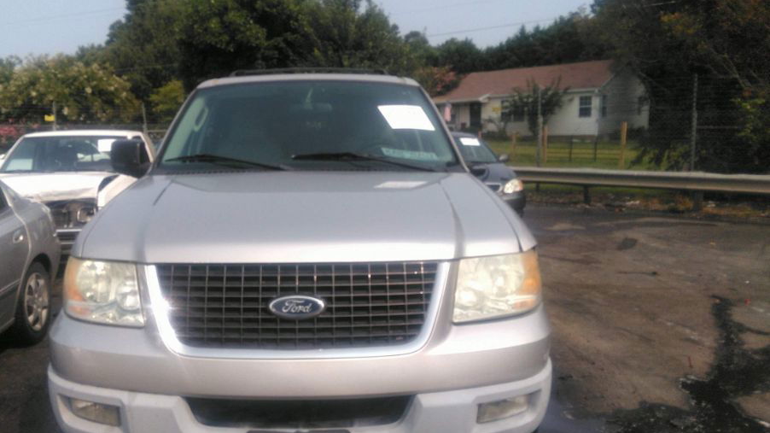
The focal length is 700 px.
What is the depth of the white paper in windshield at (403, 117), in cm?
401.6
